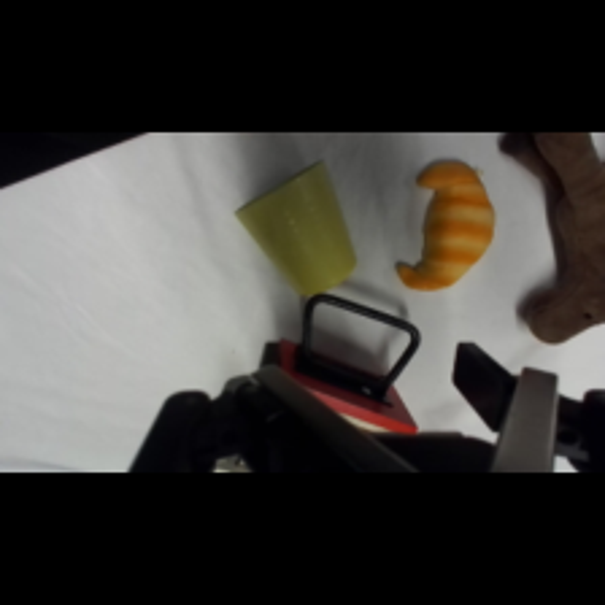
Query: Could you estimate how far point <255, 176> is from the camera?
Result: Around 0.289 m.
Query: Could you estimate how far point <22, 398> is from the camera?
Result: Around 0.357 m.
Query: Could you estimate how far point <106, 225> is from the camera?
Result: Around 0.303 m.
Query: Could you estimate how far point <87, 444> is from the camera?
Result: Around 0.372 m.
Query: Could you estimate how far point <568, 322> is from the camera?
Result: Around 0.277 m.
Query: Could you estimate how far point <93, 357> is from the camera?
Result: Around 0.342 m.
